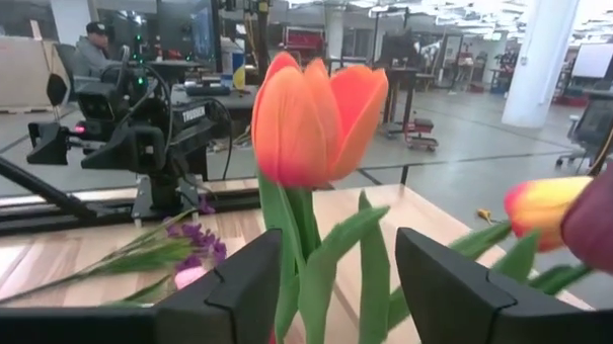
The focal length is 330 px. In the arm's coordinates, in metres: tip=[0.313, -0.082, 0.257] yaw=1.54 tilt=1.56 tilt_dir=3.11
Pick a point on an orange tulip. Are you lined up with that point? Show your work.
Orange tulip: pixel (540, 198)
Going straight down, the gripper lands: below the picture
Offset right in the picture ≈ 0.091 m
Offset up in the picture ≈ 0.036 m
Picture right, in the arm's axes = (cos(yaw), sin(yaw)) = (cos(1.54), sin(1.54)) = (0.031, 1.000)
Picture up, in the arm's axes = (-sin(yaw), cos(yaw)) = (-1.000, 0.031)
Move = offset right × picture right + offset up × picture up = 0.091 × (0.031, 1.000) + 0.036 × (-1.000, 0.031) = (-0.033, 0.092) m
Target = tip + move = (0.313, -0.082) + (-0.033, 0.092) = (0.280, 0.010) m
Length of the move = √((-0.033)² + 0.092²) = 0.098 m
Lined up (within 0.02 m)? 0.098 ≥ 0.02, so no
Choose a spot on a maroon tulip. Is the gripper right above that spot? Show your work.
Maroon tulip: pixel (596, 223)
Going straight down, the gripper lands: below the picture
Offset right in the picture ≈ 0.092 m
Offset up in the picture ≈ 0.009 m
Picture right, in the arm's axes = (cos(yaw), sin(yaw)) = (cos(1.54), sin(1.54)) = (0.031, 1.000)
Picture up, in the arm's axes = (-sin(yaw), cos(yaw)) = (-1.000, 0.031)
Move = offset right × picture right + offset up × picture up = 0.092 × (0.031, 1.000) + 0.009 × (-1.000, 0.031) = (-0.006, 0.092) m
Target = tip + move = (0.313, -0.082) + (-0.006, 0.092) = (0.307, 0.010) m
Length of the move = √((-0.006)² + 0.092²) = 0.092 m
Lined up (within 0.02 m)? 0.092 ≥ 0.02, so no
